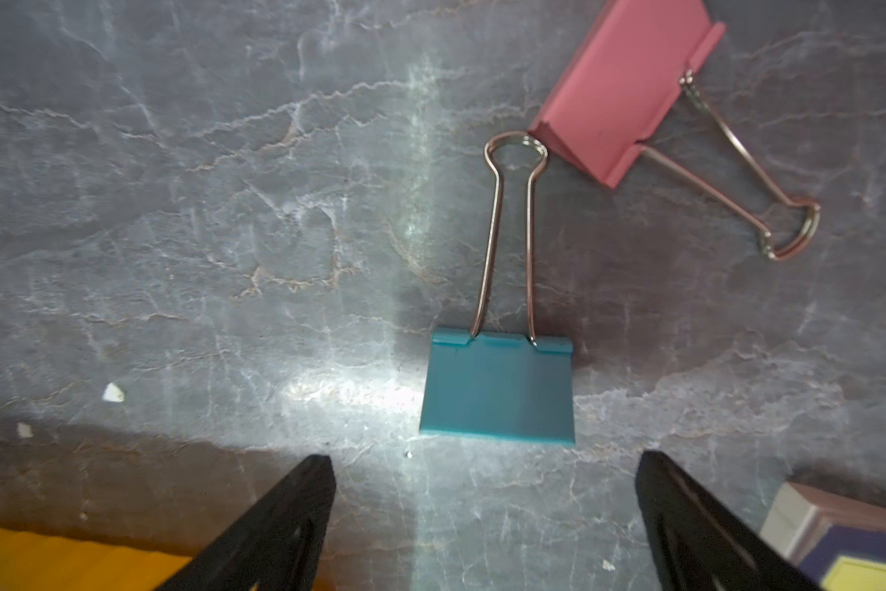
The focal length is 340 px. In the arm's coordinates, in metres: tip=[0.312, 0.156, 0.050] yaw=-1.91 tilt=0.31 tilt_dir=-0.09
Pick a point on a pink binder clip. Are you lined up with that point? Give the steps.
Pink binder clip: pixel (654, 36)
Going straight down, the gripper lands at: (486, 438)
Offset right in the image ≈ 0.043 m
Offset up in the image ≈ 0.112 m
Image right, in the arm's axes = (cos(yaw), sin(yaw)) = (cos(-1.91), sin(-1.91)) = (-0.333, -0.943)
Image up, in the arm's axes = (-sin(yaw), cos(yaw)) = (0.943, -0.333)
Move = offset right * image right + offset up * image up = 0.043 * (-0.333, -0.943) + 0.112 * (0.943, -0.333) = (0.091, -0.078) m
Target = tip + move = (0.312, 0.156) + (0.091, -0.078) = (0.403, 0.078) m
Length of the move = sqrt(0.091^2 + (-0.078)^2) = 0.120 m
Lined up (within 0.02 m)? 0.120 >= 0.02, so no
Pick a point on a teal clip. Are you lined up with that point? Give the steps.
Teal clip: pixel (498, 378)
Going straight down, the gripper lands at: (486, 438)
Offset right in the image ≈ 0.003 m
Offset up in the image ≈ 0.015 m
Image right, in the arm's axes = (cos(yaw), sin(yaw)) = (cos(-1.91), sin(-1.91)) = (-0.333, -0.943)
Image up, in the arm's axes = (-sin(yaw), cos(yaw)) = (0.943, -0.333)
Move = offset right * image right + offset up * image up = 0.003 * (-0.333, -0.943) + 0.015 * (0.943, -0.333) = (0.013, -0.008) m
Target = tip + move = (0.312, 0.156) + (0.013, -0.008) = (0.325, 0.148) m
Length of the move = sqrt(0.013^2 + (-0.008)^2) = 0.015 m
Lined up (within 0.02 m)? 0.015 < 0.02, so yes
